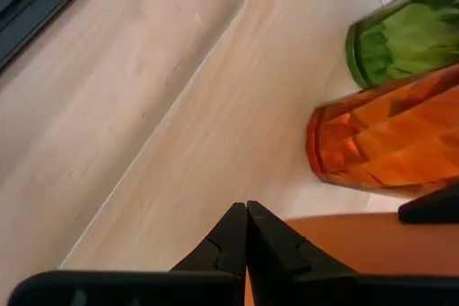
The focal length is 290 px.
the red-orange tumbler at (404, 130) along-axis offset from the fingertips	5.8cm
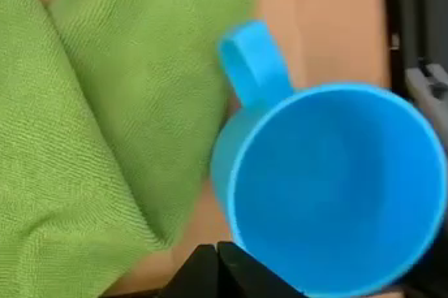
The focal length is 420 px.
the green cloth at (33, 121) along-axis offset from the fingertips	11.9cm
